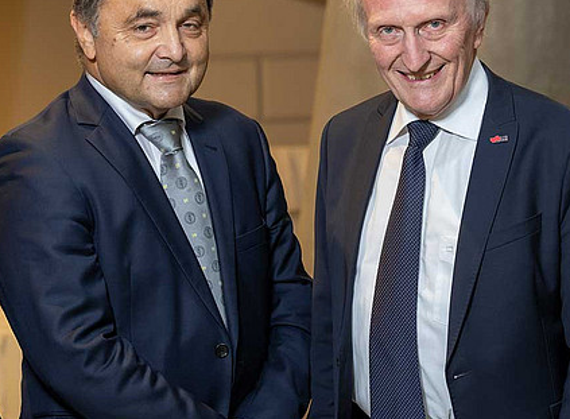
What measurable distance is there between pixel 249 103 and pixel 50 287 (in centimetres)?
1033

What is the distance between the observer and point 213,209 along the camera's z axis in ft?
7.13

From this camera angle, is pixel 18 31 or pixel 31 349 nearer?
pixel 31 349

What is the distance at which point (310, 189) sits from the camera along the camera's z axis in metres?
4.02

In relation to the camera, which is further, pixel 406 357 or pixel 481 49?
pixel 481 49

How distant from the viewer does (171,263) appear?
81.5 inches

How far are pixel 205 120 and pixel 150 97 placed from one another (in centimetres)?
20

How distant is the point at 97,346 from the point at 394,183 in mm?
586

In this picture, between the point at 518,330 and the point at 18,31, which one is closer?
the point at 518,330

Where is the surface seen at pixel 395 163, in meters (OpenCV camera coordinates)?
(0.20, -0.08, 2.17)

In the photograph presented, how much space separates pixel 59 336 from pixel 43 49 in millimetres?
10828

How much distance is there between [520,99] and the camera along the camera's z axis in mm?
2092

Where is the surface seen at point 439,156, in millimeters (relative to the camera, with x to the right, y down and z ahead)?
(266, -90, 2104)

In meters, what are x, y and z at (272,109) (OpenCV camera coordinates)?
(-0.12, -1.00, 12.26)

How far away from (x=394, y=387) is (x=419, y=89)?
0.50 meters

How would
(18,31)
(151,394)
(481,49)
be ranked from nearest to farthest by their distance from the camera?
1. (151,394)
2. (481,49)
3. (18,31)

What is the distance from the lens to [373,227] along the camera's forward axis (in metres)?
2.14

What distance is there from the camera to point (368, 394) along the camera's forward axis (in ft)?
6.89

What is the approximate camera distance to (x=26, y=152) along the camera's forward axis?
2.07 meters

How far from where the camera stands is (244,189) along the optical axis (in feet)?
7.35

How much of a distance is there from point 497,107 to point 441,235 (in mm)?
240

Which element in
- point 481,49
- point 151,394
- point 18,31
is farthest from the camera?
point 18,31

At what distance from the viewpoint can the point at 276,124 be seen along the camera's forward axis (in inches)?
483
